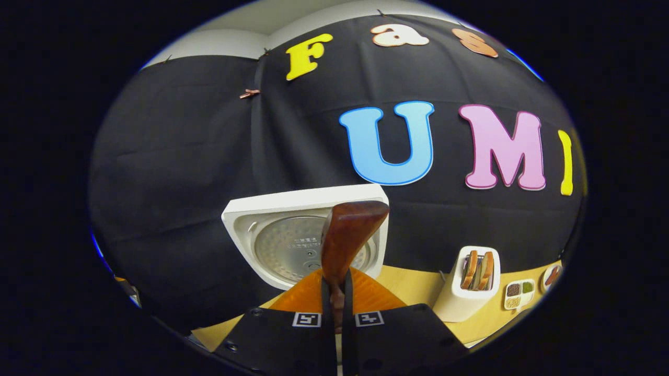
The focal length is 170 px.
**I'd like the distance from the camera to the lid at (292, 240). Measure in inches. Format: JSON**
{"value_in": 9}

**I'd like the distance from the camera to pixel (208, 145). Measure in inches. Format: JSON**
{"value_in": 26}

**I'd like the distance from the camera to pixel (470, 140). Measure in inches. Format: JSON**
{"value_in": 15}

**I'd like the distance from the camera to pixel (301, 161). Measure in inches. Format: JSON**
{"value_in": 25}

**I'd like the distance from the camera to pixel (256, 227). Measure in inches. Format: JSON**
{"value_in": 8}

